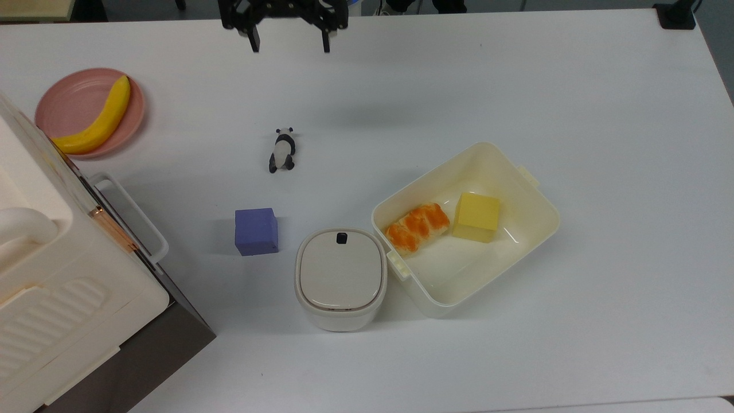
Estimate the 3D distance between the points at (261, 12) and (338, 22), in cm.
9.1
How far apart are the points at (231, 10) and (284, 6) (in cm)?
6.4
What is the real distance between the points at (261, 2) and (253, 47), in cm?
8.3
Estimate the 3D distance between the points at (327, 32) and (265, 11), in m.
0.08
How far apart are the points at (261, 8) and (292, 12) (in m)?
0.04
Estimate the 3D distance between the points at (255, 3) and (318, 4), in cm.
7.6
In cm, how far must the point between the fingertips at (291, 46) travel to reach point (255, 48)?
4.7
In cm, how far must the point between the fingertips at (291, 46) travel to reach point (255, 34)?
4.8
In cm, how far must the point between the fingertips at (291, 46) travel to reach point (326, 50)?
4.9
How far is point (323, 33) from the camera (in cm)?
63.6
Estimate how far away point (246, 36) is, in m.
0.65
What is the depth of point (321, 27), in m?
0.62
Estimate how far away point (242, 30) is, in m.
0.63
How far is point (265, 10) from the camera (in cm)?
58.9
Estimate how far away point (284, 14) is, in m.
0.61
